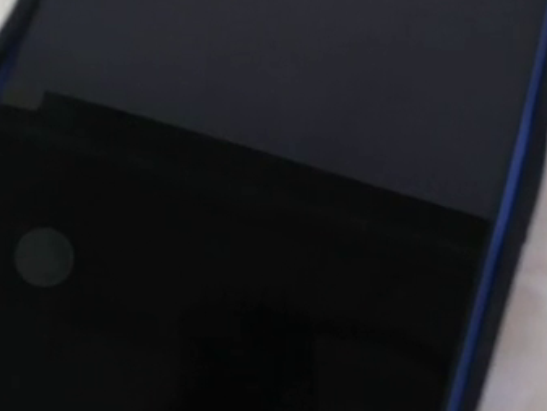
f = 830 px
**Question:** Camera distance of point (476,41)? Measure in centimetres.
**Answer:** 11.2 centimetres, roughly.

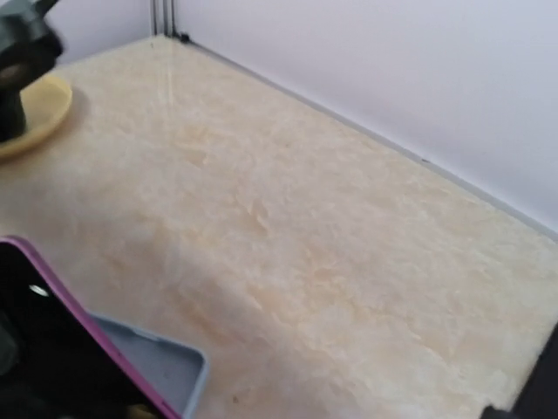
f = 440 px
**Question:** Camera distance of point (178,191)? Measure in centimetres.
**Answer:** 45.1 centimetres, roughly.

